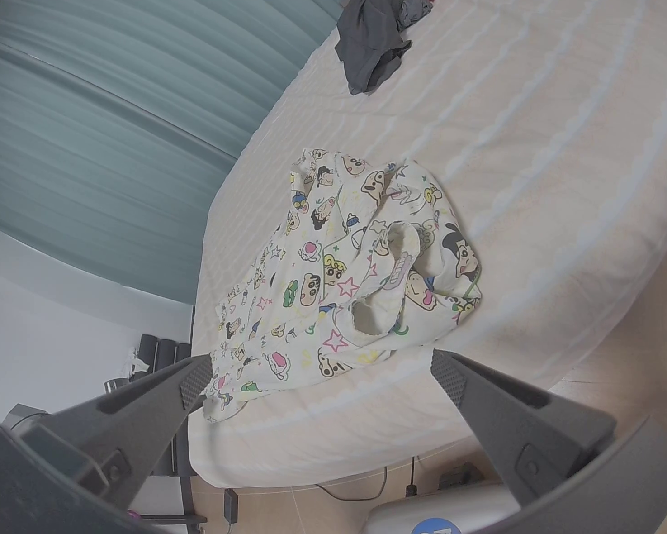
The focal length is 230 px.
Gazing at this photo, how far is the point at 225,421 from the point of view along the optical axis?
0.428 meters

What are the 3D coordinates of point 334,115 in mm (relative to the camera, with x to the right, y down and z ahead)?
(7, -363, 497)

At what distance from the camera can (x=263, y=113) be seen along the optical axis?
1.318 m

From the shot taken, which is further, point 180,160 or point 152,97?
point 180,160

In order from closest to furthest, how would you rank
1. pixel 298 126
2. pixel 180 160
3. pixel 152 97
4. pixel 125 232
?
pixel 298 126 < pixel 152 97 < pixel 180 160 < pixel 125 232

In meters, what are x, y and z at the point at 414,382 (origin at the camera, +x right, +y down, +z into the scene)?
(0.079, 0.112, 0.213)

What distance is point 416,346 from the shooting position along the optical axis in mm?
219

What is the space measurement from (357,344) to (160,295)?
2.618 m

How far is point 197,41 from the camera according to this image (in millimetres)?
854

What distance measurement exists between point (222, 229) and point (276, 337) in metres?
0.753

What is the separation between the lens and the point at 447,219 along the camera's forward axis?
19.9cm

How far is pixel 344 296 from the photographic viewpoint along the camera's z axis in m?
0.283

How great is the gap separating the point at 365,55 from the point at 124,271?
2.507 metres

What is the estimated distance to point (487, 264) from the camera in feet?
0.630

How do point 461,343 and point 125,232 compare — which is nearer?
point 461,343

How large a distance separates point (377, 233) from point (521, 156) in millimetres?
186

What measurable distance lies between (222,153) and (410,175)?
158.6cm

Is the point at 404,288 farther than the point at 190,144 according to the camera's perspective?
No

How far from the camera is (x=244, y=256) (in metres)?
0.632

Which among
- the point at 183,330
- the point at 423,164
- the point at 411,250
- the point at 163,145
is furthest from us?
the point at 183,330

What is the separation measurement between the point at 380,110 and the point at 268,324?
0.444m

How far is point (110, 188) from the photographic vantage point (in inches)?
48.55

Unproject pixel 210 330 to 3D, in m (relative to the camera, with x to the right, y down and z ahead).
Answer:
(-0.372, 0.202, 0.657)
